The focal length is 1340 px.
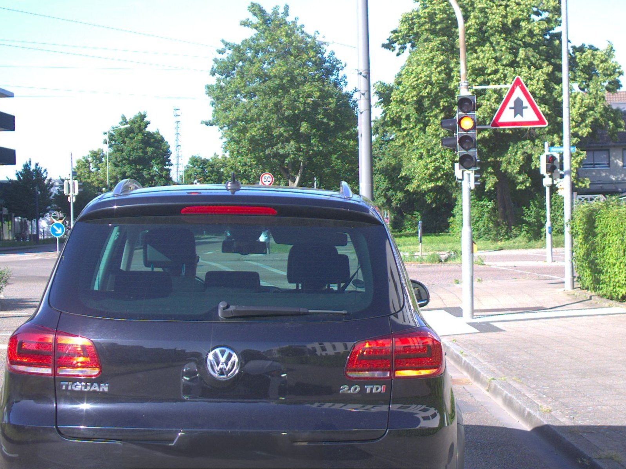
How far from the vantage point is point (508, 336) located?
16529mm

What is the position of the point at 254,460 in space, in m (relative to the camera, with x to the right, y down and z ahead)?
(-0.20, 0.78, 4.67)

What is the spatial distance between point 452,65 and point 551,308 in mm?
29108

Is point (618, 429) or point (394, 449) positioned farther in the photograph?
point (618, 429)

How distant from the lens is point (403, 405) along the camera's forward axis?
480cm

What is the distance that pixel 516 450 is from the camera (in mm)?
9035

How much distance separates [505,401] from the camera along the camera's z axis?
11.5 meters

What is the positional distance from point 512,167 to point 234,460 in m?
47.7

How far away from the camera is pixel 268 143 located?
224 ft

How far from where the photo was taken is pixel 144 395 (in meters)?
4.66

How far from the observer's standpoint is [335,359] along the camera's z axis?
467cm

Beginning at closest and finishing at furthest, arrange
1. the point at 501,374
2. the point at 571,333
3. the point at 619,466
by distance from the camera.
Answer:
the point at 619,466 → the point at 501,374 → the point at 571,333

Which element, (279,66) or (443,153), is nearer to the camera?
(443,153)

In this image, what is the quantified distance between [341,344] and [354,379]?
134 millimetres

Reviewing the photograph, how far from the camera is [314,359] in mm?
4669

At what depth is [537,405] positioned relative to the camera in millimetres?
10314

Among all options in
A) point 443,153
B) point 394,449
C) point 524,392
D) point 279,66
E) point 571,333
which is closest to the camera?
point 394,449

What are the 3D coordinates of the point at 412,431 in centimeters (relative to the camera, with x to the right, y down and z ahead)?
(35, 69, 475)

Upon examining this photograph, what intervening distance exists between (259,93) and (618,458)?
212 ft

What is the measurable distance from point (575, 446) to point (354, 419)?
167 inches

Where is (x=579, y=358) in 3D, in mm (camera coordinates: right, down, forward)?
(2704, 1246, 13600)

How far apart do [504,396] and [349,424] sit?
714 cm

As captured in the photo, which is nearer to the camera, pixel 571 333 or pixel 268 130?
pixel 571 333
